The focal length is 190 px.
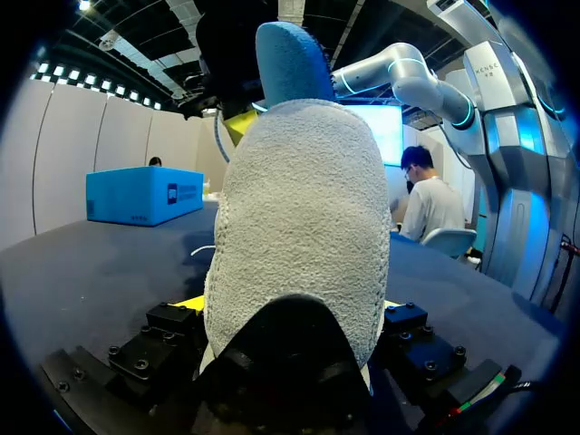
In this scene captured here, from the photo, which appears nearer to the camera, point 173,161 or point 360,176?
point 360,176

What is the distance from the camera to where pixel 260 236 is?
60 millimetres

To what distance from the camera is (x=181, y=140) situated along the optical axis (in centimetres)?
218.0

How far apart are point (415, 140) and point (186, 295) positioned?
289.2 cm

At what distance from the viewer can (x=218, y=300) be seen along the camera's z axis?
59mm

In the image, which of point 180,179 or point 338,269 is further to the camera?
point 180,179

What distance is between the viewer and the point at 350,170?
0.064m

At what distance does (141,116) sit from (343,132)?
2672 millimetres

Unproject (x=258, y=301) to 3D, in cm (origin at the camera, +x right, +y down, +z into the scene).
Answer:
(-0.9, 2.5, 5.5)

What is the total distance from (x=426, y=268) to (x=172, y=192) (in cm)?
59.8

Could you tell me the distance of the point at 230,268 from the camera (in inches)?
2.37

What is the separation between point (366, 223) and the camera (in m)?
0.061

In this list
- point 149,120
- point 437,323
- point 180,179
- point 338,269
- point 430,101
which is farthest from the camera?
point 149,120

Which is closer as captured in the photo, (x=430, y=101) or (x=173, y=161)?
(x=430, y=101)

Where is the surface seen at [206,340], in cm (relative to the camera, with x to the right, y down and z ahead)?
(-3.9, 5.6, 7.3)

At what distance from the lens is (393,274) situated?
22.8cm

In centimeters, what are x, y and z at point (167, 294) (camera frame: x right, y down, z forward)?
(-11.3, 6.8, 14.3)

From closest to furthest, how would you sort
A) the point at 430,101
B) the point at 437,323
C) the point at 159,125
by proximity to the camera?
1. the point at 437,323
2. the point at 430,101
3. the point at 159,125

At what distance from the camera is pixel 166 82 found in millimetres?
2947

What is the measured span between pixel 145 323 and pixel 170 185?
43.6 cm

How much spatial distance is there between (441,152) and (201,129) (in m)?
3.692

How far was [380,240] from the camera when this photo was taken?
0.062m

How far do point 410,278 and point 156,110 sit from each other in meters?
2.885
